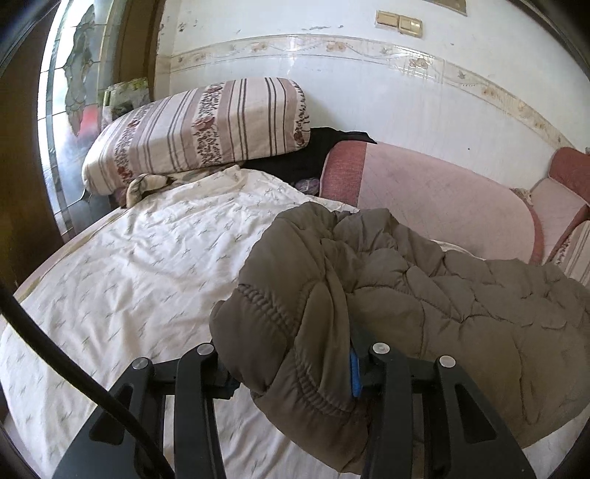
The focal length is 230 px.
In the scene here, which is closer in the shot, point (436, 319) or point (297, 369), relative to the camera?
point (297, 369)

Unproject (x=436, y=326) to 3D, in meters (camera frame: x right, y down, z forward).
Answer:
(0.100, 0.056, 0.129)

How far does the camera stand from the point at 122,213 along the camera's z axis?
46.0cm

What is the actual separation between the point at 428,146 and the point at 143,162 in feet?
3.080

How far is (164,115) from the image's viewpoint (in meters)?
0.527

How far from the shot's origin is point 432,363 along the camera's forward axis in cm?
6.7

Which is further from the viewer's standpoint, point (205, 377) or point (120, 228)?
point (120, 228)

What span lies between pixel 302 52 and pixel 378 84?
305mm

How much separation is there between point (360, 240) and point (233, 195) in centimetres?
43.2

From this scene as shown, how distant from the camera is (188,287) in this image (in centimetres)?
30.9

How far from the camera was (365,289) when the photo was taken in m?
0.156

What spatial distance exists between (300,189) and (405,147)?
0.435 metres

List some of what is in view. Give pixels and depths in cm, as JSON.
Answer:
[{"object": "white tiled wall", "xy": [368, 96], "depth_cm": 63.9}, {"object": "white printed sheet", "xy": [140, 265], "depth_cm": 33.4}]

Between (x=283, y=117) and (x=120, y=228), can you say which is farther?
(x=283, y=117)

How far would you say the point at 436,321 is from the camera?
5.20 inches

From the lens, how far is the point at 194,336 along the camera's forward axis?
0.245m

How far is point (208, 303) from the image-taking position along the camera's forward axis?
28.7cm

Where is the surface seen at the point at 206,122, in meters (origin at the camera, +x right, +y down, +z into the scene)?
(-0.225, -0.321, 0.493)
